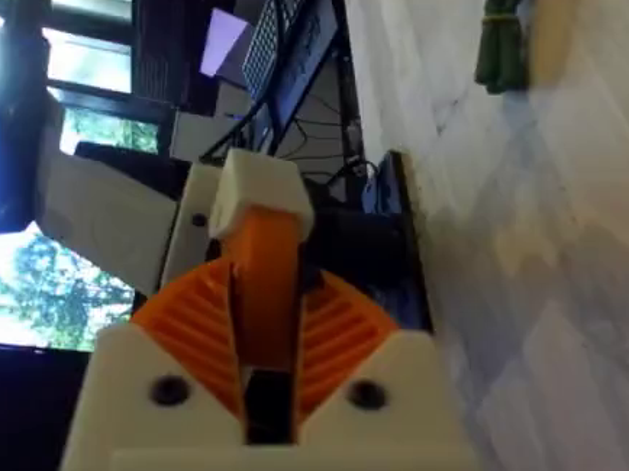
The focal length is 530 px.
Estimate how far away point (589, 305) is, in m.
0.258
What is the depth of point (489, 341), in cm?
33.0
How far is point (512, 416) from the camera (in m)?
0.300
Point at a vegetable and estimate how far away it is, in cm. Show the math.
Location: (502, 45)
Opposite edges: (480, 44), (526, 44)
Apparent size = 526 - 480 = 46 px
Actual size ≈ 3.1 cm
Distance from the camera = focal length × actual size / apparent size = 530 × 3.1 / 46 = 35.7 cm
